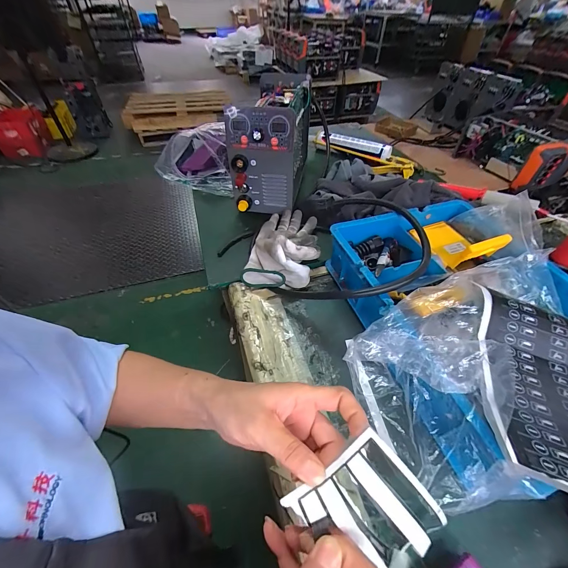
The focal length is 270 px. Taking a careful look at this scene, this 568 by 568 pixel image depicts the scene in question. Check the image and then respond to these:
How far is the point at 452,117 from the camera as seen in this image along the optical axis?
1.857 m

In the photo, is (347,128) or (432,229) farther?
(347,128)

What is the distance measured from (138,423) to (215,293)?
43.39 inches

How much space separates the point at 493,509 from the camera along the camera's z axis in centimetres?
27.5

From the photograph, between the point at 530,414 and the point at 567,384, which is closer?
the point at 530,414

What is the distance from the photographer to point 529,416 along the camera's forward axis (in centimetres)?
23.8

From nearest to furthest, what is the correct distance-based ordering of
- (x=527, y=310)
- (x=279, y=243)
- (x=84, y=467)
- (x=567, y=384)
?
(x=84, y=467)
(x=567, y=384)
(x=527, y=310)
(x=279, y=243)

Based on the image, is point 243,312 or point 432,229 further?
point 432,229

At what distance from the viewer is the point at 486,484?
22.9 centimetres

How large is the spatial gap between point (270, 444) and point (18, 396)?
174 millimetres

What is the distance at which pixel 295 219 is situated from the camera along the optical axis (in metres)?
0.565

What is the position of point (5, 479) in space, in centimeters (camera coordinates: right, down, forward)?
(-16.4, 11.5, 16.1)

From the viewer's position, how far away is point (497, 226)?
441 millimetres

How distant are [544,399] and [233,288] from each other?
1.306 ft

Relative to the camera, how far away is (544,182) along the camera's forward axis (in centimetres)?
128.4

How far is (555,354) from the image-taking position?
284mm

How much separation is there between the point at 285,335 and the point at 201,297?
1.100 m

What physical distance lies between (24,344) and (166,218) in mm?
1947

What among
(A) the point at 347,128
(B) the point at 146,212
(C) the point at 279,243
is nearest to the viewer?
(C) the point at 279,243

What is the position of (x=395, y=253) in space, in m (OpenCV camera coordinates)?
(0.190, -0.052, 0.465)

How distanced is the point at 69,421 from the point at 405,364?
307 millimetres

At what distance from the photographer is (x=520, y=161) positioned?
1.324 m

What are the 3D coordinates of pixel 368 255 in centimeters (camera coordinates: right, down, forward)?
(14.4, -4.8, 46.2)
